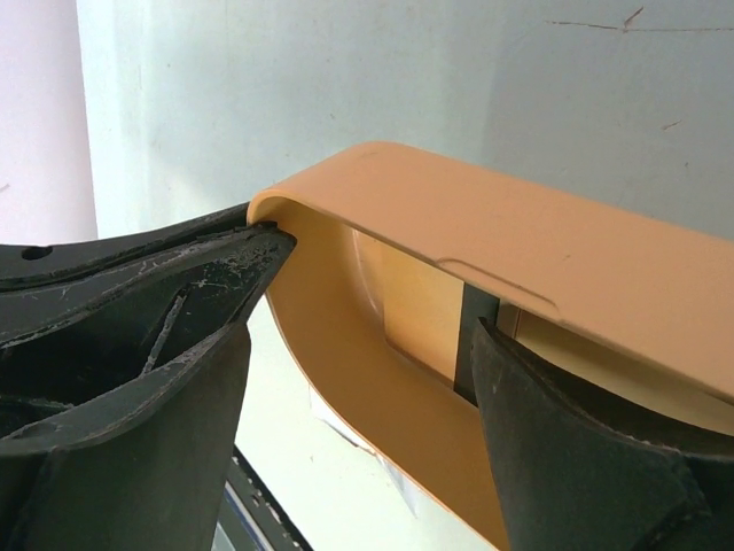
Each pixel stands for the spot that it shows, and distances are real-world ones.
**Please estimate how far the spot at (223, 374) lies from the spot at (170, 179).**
~0.433 meters

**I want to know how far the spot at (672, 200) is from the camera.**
It's 0.160 meters away.

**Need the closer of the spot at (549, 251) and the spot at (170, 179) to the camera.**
The spot at (549, 251), by the look of it.

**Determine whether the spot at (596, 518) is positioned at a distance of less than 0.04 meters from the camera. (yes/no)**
no

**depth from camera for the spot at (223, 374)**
Somewhere near 0.118 meters.

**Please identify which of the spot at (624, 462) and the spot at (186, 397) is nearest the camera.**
The spot at (624, 462) sits closer.

